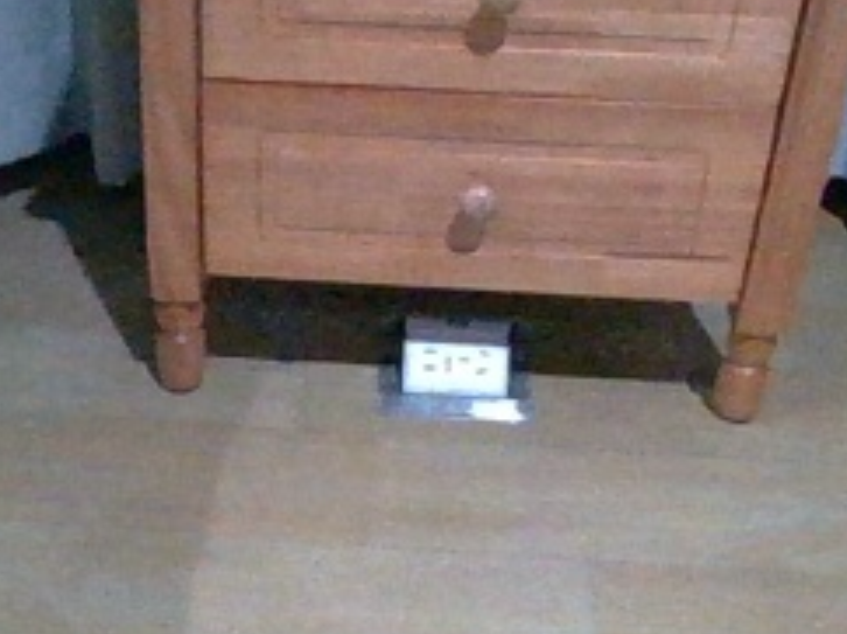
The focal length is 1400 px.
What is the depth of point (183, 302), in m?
0.978
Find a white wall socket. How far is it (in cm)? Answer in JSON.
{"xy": [456, 359], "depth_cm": 103.9}
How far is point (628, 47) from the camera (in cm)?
86.3
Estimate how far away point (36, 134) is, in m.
1.247
